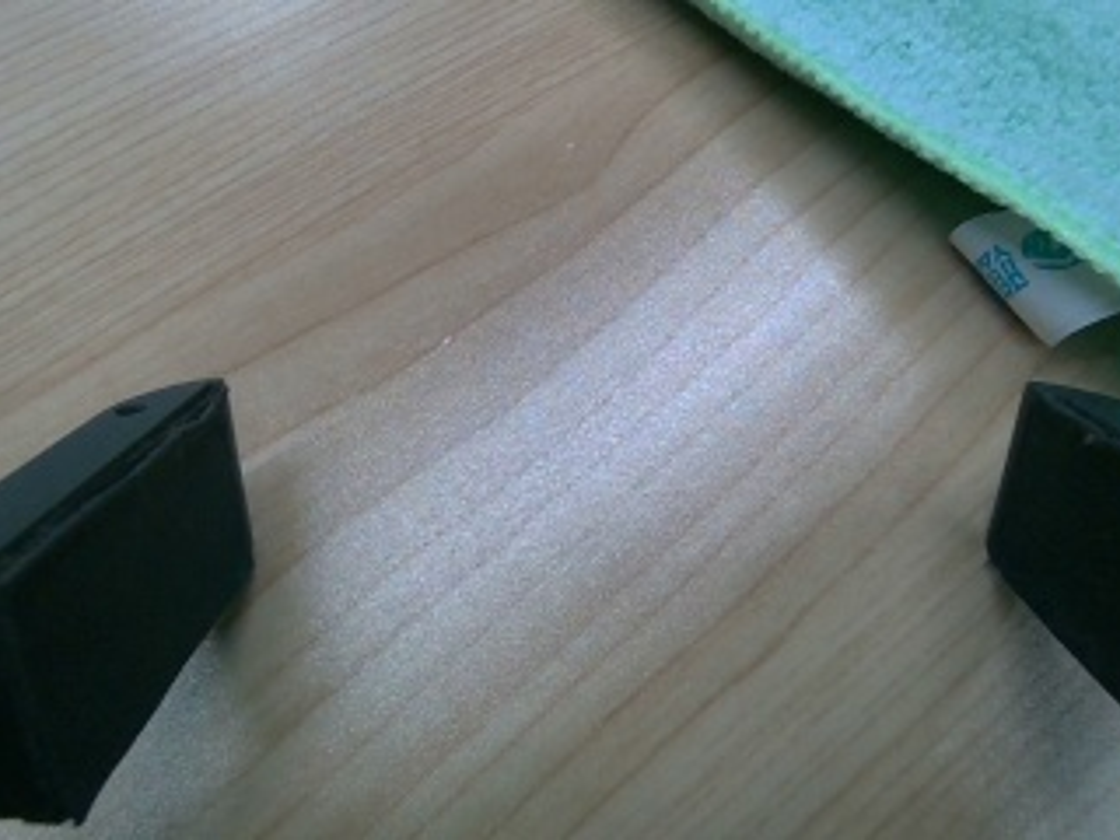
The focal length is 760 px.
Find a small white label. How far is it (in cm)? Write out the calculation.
Location: (1037, 274)
Opposite edges: (960, 227), (1094, 323)
Size in pixels = √((1094 - 960)² + (323 - 227)²) = 165 px
Real size ≈ 2.3 cm
Distance = focal length · real size / size in pixels = 760 · 2.3 / 165 = 10.6 cm
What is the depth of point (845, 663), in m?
0.093
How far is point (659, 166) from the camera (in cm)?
12.1
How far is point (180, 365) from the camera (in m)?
0.107
